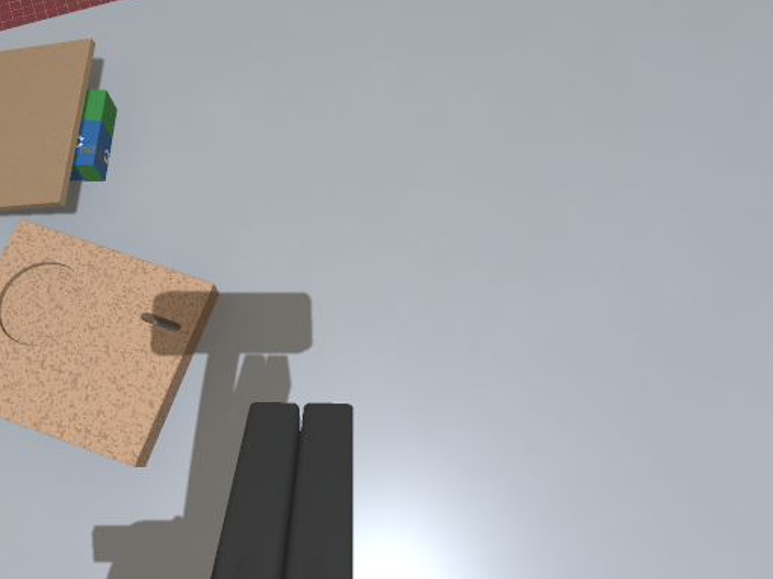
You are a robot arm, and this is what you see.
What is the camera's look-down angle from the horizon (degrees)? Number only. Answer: 71
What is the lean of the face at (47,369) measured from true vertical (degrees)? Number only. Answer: 90
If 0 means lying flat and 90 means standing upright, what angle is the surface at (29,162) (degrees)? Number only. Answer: 13
